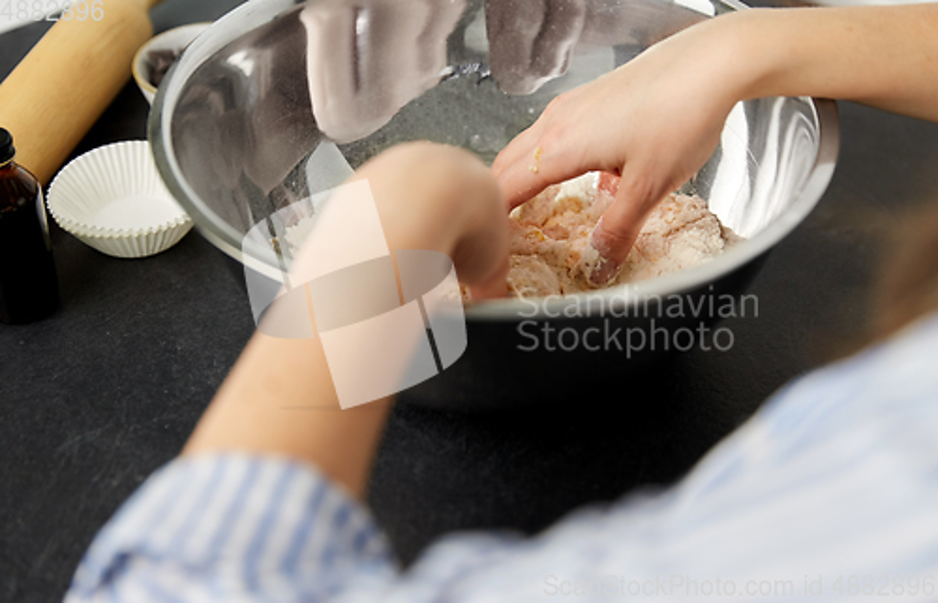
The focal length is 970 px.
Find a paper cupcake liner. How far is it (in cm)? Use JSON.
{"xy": [117, 201], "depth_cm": 47.7}
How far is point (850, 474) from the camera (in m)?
0.233
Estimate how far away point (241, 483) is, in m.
0.264
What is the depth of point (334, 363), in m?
0.285
